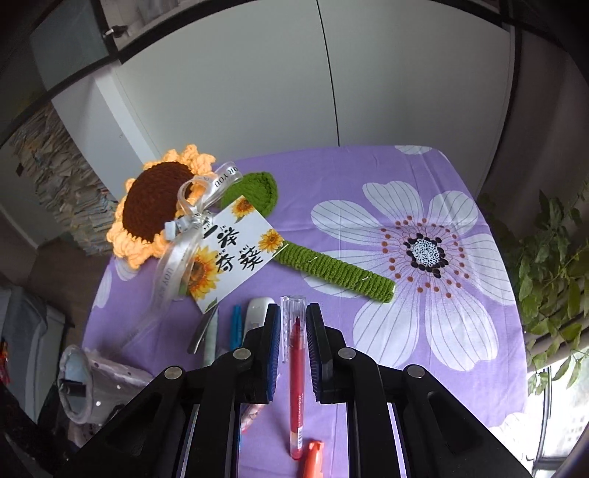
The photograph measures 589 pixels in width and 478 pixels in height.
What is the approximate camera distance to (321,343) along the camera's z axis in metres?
0.09

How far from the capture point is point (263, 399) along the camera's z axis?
67 millimetres

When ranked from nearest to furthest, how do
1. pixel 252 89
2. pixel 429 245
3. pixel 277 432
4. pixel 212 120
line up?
pixel 277 432
pixel 429 245
pixel 252 89
pixel 212 120

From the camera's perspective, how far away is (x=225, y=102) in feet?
1.49

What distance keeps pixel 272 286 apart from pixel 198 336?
0.295 ft

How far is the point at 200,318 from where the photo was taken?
0.727ft

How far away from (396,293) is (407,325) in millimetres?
34

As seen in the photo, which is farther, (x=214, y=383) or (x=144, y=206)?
(x=144, y=206)

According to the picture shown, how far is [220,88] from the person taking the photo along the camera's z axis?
16.42 inches

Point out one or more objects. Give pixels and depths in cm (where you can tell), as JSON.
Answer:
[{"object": "red pen", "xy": [296, 386], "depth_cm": 12.4}, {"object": "crocheted sunflower", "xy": [155, 210], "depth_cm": 25.1}, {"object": "plant", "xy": [552, 257]}]

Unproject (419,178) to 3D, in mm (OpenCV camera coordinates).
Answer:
(181, -104, 276)

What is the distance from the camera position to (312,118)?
49.2 cm

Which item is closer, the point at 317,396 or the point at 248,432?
the point at 317,396

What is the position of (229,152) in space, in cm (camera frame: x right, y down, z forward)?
(-17.8, -28.0, 58.3)

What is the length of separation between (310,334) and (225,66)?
1.826 feet

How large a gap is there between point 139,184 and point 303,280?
0.26 meters

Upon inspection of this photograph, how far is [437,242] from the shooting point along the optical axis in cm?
21.5

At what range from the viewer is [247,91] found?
1.411ft
